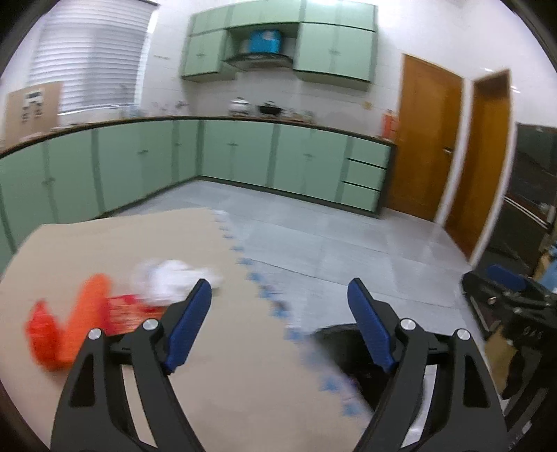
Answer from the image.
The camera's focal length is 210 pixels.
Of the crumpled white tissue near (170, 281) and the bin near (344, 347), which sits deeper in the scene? bin
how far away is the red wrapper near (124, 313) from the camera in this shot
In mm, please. 159
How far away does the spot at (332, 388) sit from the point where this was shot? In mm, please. 150
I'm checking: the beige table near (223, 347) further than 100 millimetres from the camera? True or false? true
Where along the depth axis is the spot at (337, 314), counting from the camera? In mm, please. 876
